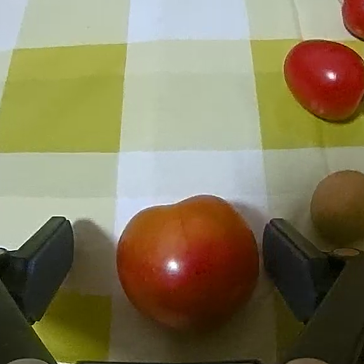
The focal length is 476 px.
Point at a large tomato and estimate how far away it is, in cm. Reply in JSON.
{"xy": [188, 262], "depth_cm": 12.6}
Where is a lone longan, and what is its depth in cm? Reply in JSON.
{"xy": [347, 206], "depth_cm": 15.3}
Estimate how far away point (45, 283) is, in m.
0.123
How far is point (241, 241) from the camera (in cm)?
13.3
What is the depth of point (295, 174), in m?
0.179
